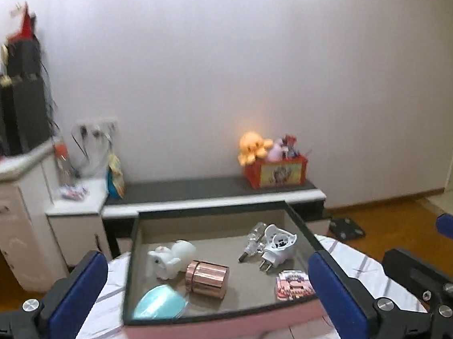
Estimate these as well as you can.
To grasp the copper canister located at (x=207, y=277), the gripper must open about 5.5 cm.
Looking at the copper canister located at (x=207, y=277) and the pink tray located at (x=223, y=331), what sits nearer the lens is the pink tray.
